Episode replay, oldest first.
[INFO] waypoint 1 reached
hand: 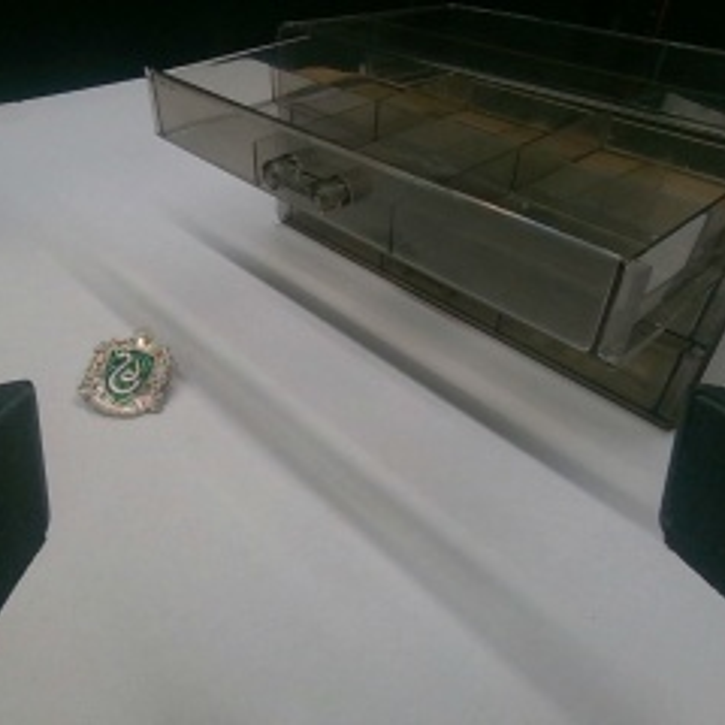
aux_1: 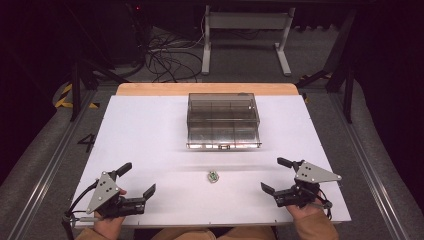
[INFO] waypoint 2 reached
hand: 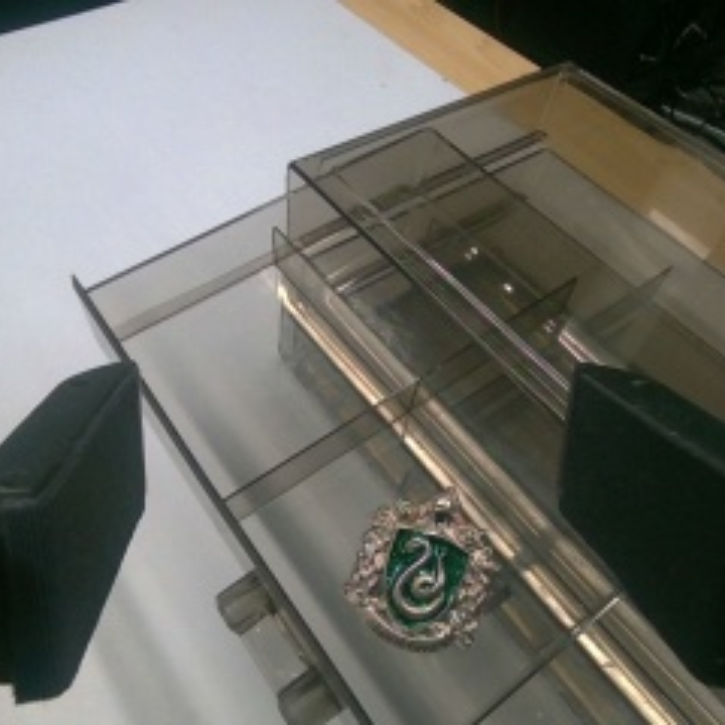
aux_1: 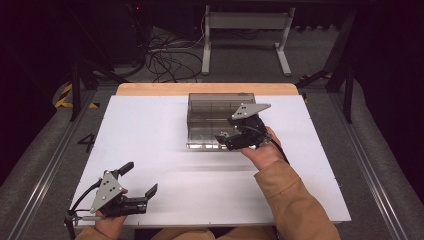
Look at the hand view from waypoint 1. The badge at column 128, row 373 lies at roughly 25.5 cm from the camera.
